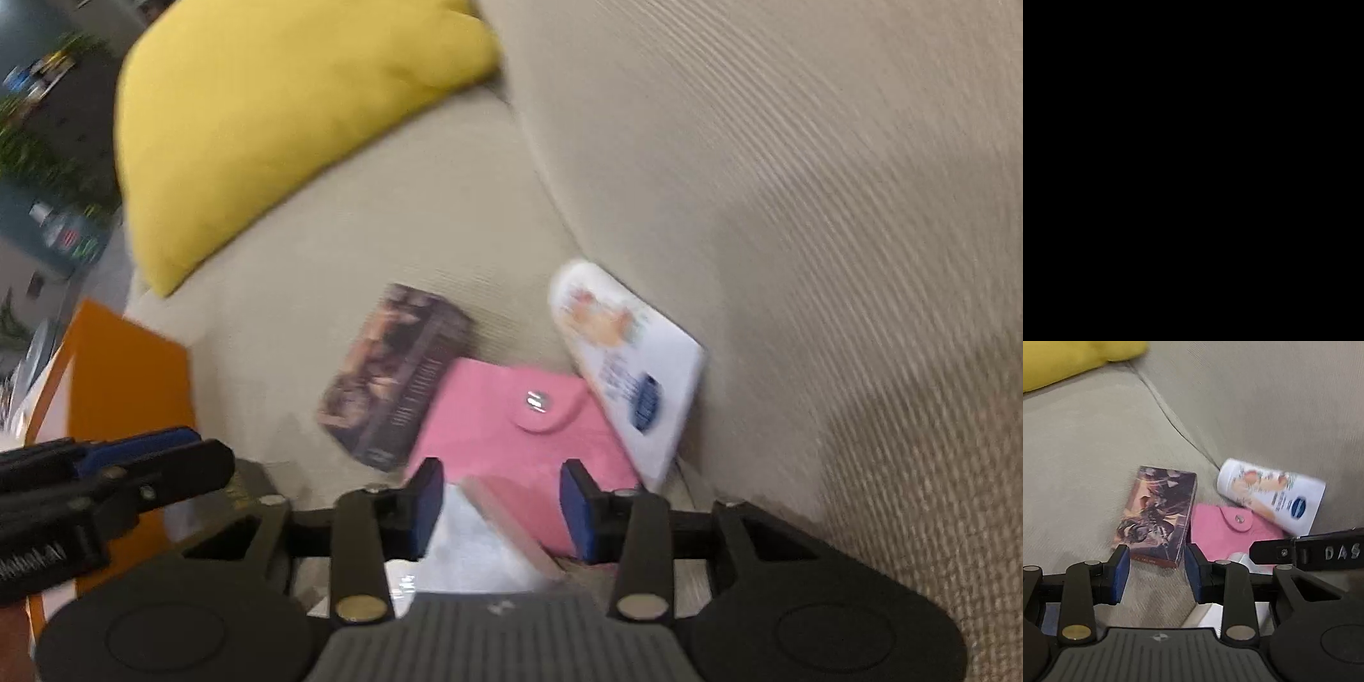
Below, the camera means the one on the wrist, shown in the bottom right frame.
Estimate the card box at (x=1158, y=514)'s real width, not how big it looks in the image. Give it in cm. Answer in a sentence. It measures about 5.8 centimeters.
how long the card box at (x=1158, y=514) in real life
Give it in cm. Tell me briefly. Around 8.7 centimeters long.
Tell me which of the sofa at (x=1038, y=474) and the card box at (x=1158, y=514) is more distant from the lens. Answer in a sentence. The farther one is the sofa.
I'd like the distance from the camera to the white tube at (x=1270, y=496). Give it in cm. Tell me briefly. Estimated at 24.6 centimeters.
